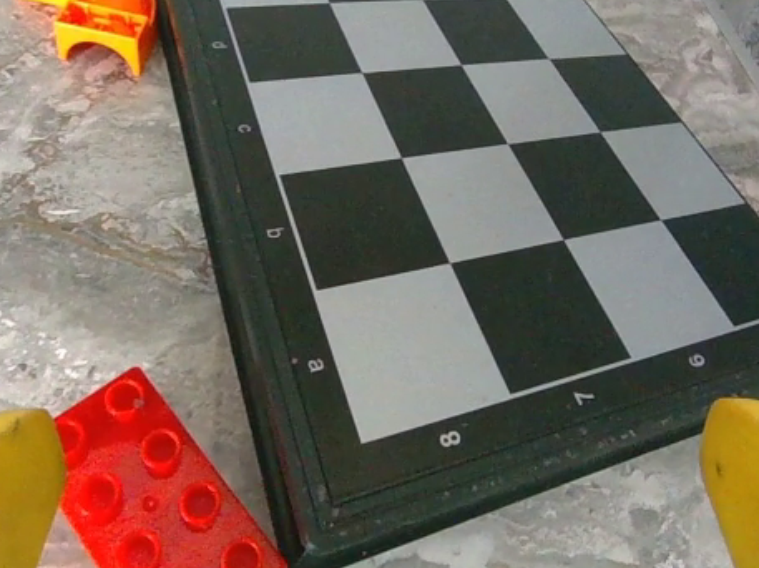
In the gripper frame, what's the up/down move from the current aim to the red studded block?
Looks like 2.3 in down.
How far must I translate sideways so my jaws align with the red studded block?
Roughly 2.0 in to the left for the red studded block.
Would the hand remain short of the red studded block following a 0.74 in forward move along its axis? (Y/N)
Y
